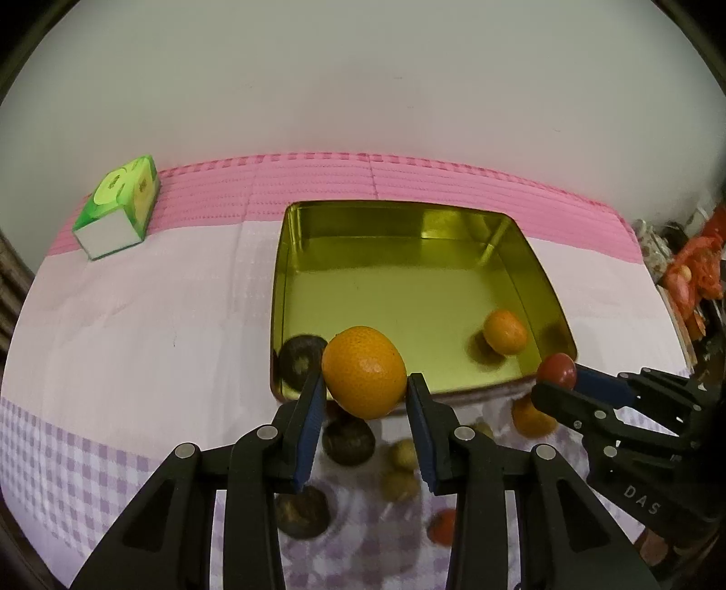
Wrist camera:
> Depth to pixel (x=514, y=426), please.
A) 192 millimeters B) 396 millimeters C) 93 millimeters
A) 192 millimeters
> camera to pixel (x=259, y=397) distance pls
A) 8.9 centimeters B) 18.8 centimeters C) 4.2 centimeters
B) 18.8 centimeters
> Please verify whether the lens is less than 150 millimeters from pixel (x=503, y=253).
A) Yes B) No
B) No
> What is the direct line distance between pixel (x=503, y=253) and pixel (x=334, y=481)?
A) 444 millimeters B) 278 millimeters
B) 278 millimeters
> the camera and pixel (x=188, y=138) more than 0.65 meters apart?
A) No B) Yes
A) No
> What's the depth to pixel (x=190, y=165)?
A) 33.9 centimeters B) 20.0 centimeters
A) 33.9 centimeters
